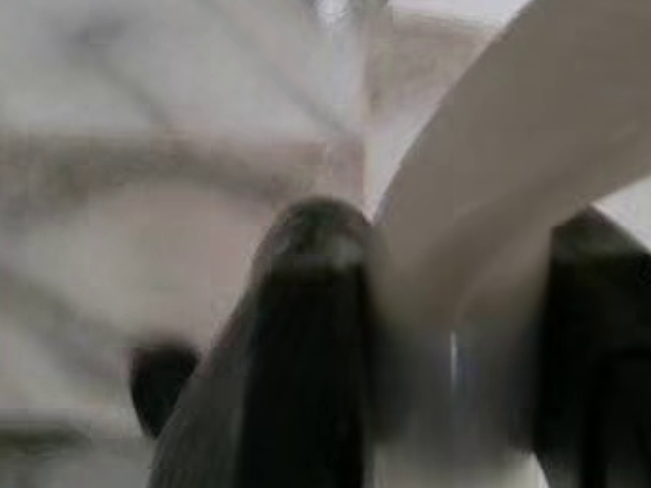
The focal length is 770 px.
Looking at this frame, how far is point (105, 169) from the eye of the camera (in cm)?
64.7

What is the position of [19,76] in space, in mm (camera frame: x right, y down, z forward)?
(-259, -142, 644)

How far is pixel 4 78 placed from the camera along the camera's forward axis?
644 millimetres

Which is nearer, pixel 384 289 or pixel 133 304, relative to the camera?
pixel 384 289

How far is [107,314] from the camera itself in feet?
2.15

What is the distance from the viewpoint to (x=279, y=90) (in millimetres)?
646

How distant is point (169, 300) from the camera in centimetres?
65.7

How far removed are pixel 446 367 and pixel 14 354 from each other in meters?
0.65

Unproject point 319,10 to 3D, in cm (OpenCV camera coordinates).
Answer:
(-0.5, -19.7, 63.6)

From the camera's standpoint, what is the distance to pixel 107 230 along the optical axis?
0.66 metres

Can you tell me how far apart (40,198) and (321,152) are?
0.24m

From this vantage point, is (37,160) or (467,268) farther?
(37,160)

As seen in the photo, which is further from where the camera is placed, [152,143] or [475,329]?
[152,143]

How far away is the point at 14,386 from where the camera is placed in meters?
0.66

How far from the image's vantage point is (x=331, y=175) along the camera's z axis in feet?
2.15

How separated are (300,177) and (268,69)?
0.10 meters

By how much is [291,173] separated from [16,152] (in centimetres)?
23.4

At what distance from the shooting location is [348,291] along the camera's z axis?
70mm

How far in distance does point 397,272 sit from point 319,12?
0.60 metres

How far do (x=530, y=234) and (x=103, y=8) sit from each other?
2.118 ft

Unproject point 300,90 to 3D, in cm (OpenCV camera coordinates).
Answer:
(-2.1, -13.1, 64.6)
